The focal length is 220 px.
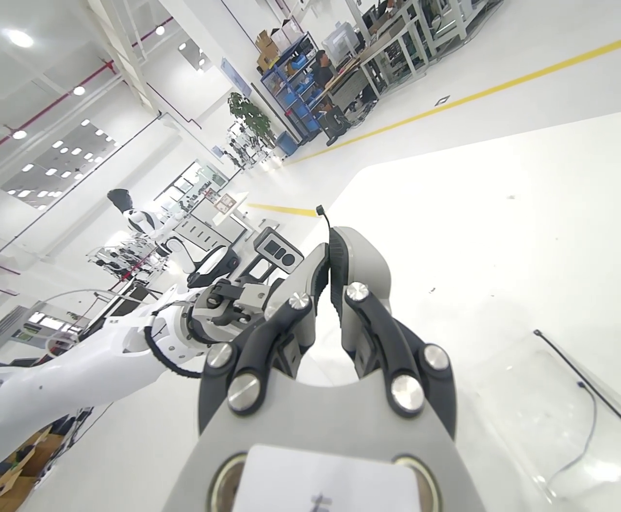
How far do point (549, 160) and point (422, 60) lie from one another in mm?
3992

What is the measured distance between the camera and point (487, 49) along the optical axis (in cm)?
233.3

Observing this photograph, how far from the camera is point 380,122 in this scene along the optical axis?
3007mm

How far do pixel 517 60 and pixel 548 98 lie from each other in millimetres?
822

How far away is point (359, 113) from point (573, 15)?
8.172 feet

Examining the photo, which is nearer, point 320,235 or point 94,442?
point 320,235

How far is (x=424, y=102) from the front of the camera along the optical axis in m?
2.540

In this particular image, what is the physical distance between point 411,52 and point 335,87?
120.7 cm

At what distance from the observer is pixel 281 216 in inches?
125.72

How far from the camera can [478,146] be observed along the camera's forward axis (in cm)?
49.2

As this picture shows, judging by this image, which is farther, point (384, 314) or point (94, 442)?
point (94, 442)

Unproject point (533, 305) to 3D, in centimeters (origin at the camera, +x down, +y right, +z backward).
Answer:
(7.8, 24.3, -25.7)

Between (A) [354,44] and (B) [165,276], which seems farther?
(B) [165,276]

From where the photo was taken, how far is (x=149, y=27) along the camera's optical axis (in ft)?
16.306

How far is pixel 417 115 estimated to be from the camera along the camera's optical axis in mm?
2443

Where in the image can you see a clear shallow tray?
(558, 436)

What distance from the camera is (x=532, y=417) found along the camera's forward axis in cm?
20.6

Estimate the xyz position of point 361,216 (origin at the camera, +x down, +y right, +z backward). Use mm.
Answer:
(-66, 92, -614)
